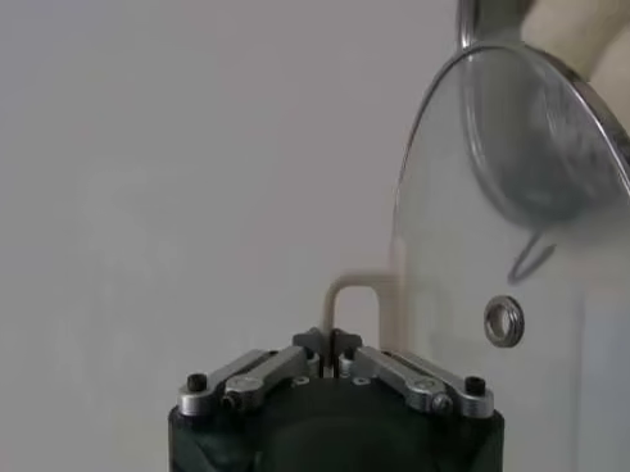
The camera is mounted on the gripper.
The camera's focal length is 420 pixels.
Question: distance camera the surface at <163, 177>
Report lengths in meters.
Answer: 0.519 meters

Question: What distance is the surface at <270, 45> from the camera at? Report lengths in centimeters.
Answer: 50.3 centimeters

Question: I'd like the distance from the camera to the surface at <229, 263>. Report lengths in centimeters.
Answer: 52.8 centimeters

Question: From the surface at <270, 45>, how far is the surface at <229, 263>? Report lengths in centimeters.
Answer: 26.9 centimeters

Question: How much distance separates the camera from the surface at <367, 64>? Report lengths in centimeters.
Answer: 50.8 centimeters

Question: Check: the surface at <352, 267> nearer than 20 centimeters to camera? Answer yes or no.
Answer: No

